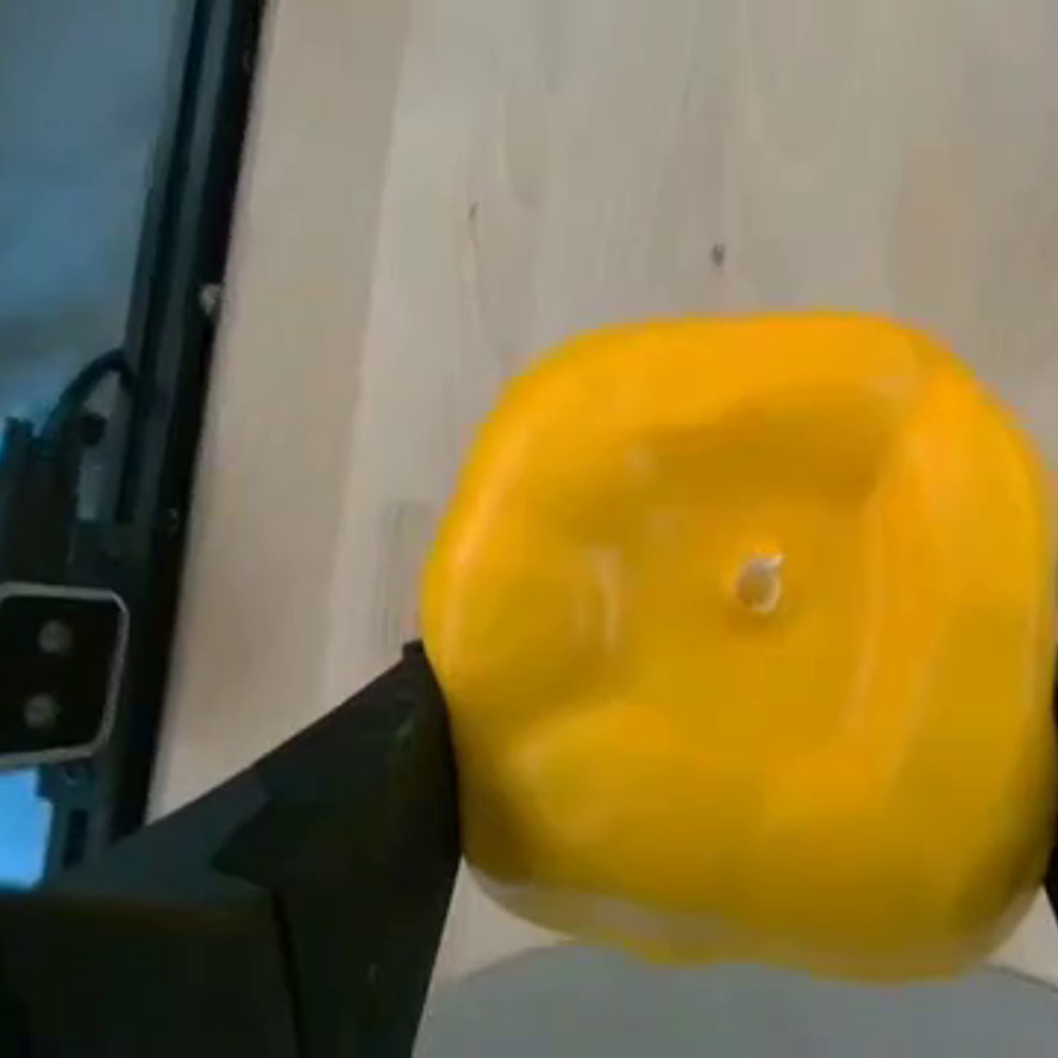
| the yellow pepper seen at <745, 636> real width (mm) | 57 |
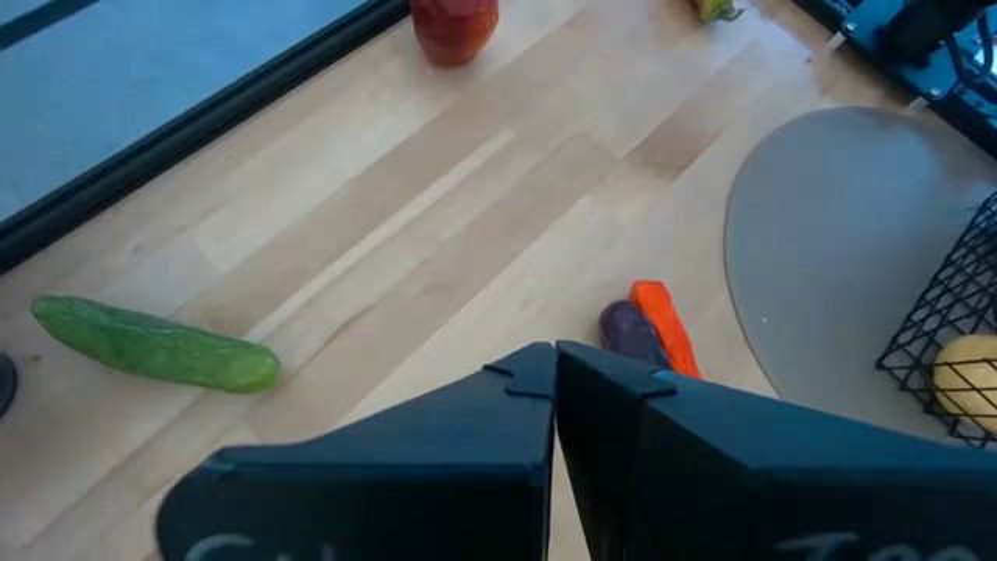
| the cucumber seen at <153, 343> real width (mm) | 38 |
